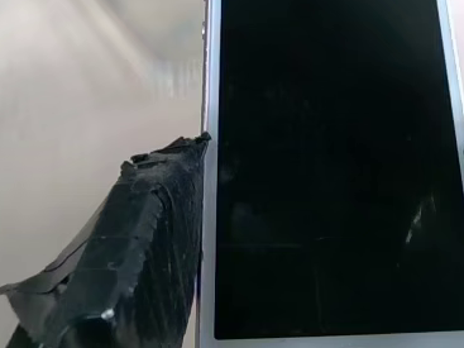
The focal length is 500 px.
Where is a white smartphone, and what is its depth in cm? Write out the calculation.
Location: (339, 146)
Edge pixels: (207, 155), (463, 155)
Apparent size = 463 − 207 = 256 px
True size ≈ 5.1 cm
Distance = focal length × true size / apparent size = 500 × 5.1 / 256 = 10.0 cm
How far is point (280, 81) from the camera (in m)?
0.104
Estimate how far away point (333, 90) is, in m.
0.104
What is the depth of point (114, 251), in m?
0.061
